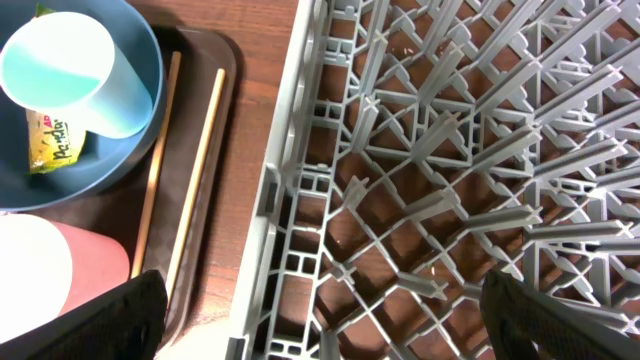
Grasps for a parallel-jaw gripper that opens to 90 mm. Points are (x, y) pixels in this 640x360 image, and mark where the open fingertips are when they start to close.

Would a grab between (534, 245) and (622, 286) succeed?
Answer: No

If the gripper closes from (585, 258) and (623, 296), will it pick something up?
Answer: No

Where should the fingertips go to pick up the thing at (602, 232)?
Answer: [[579, 207], [594, 258]]

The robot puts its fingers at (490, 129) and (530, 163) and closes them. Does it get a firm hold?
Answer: Yes

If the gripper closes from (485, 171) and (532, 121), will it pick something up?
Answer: Yes

